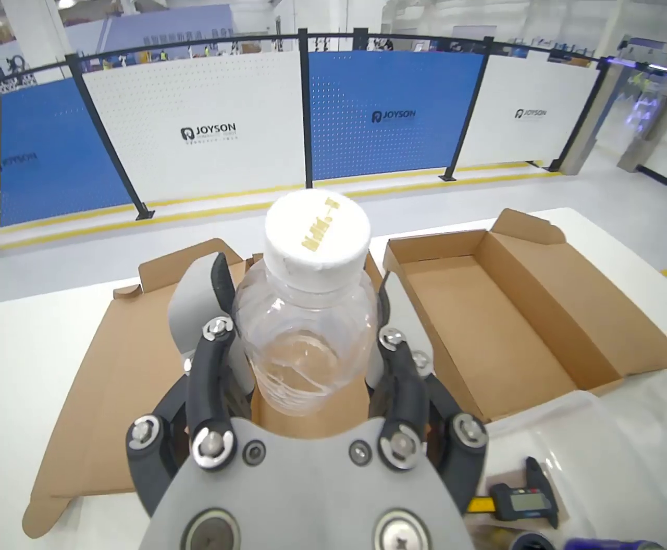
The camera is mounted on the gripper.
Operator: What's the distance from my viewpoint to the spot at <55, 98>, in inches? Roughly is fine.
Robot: 59 in from the camera.
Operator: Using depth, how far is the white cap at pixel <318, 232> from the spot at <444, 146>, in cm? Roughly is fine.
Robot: I get 298 cm.
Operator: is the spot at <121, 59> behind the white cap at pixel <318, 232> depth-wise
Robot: yes
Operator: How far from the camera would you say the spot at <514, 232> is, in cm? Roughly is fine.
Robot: Estimated at 50 cm.
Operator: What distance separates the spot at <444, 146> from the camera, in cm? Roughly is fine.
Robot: I'd estimate 244 cm.
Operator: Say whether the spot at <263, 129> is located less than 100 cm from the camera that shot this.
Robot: no
